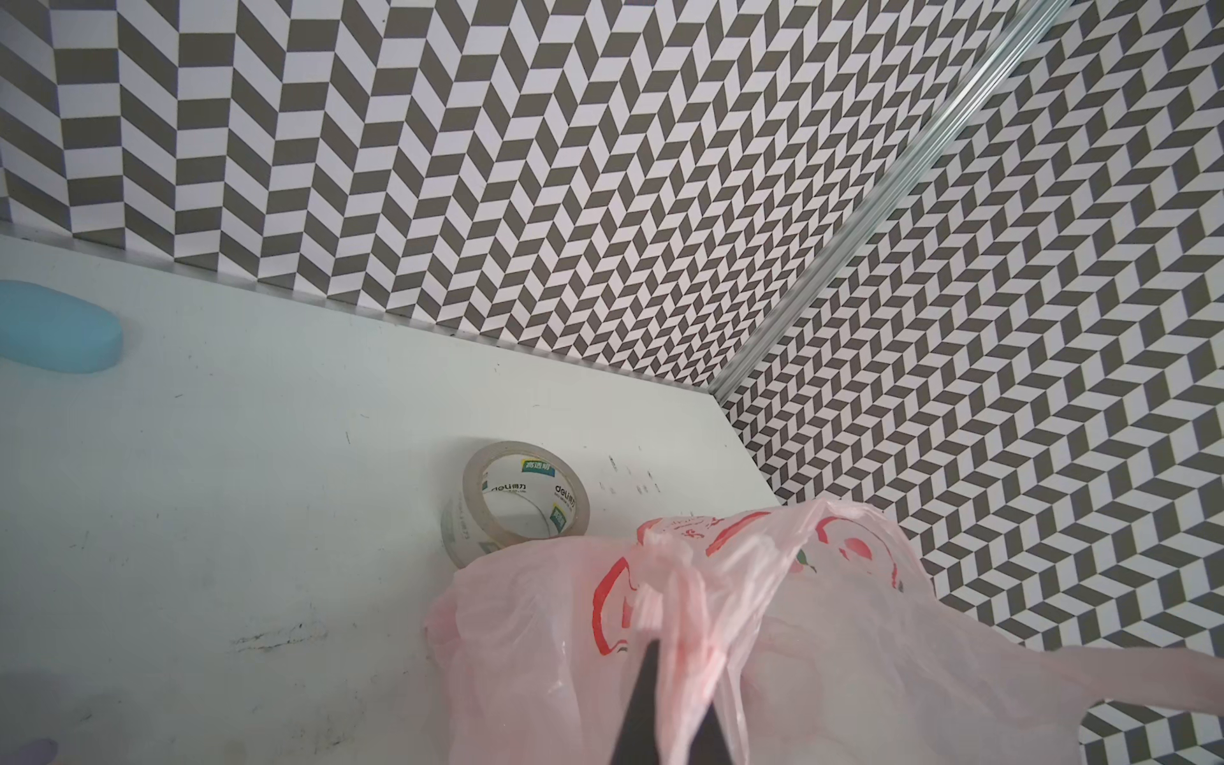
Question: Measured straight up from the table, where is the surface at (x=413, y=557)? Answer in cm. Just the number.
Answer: 0.0

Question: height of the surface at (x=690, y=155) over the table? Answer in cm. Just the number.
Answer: 27.2

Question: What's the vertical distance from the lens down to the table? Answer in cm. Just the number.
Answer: 30.5

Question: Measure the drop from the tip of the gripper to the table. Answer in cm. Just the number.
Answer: 22.4

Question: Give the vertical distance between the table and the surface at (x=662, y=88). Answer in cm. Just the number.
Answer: 30.0

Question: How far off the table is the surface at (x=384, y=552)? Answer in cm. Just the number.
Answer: 0.0

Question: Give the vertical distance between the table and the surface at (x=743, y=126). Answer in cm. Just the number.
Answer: 32.5

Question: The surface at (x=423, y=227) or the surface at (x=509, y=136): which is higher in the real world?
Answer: surface at (x=509, y=136)

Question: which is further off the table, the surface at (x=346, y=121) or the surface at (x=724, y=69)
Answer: surface at (x=724, y=69)

